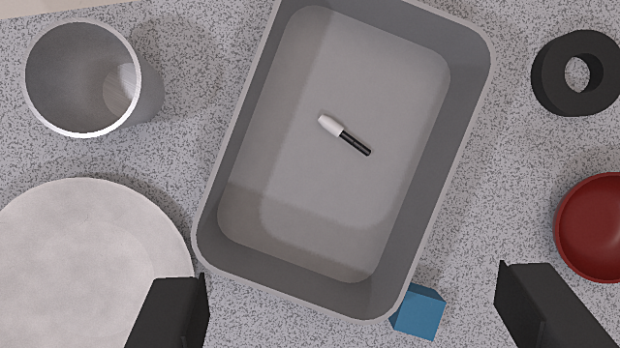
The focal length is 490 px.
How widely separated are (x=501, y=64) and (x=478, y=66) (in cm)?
8.0

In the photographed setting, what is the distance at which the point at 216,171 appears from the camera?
324 millimetres

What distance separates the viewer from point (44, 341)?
1.340ft

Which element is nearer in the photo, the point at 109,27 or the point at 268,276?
the point at 109,27

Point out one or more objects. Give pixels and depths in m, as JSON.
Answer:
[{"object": "bowl", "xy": [590, 228], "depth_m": 0.420}, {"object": "plug", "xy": [339, 131], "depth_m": 0.399}, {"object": "plate", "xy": [81, 263], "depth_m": 0.411}, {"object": "cup", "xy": [88, 79], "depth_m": 0.378}, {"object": "cube", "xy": [418, 312], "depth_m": 0.391}, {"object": "bin", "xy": [316, 185], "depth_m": 0.412}]

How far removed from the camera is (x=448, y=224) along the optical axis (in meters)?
0.421

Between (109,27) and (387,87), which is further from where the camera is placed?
(387,87)

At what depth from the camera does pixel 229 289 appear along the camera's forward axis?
42.0 cm

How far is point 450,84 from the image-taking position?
404mm

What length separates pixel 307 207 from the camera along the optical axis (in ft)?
1.357

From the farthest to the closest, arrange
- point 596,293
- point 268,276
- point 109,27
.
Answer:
point 596,293 → point 268,276 → point 109,27

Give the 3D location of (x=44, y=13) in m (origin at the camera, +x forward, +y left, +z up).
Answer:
(0.399, 0.217, 0.131)

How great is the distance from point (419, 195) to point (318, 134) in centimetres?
9.8

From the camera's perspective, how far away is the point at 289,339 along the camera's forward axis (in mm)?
425

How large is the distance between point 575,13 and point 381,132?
191mm

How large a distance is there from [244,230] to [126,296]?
0.376ft

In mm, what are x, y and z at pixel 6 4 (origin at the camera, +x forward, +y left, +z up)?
(398, 247, 138)

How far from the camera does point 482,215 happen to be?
421 millimetres
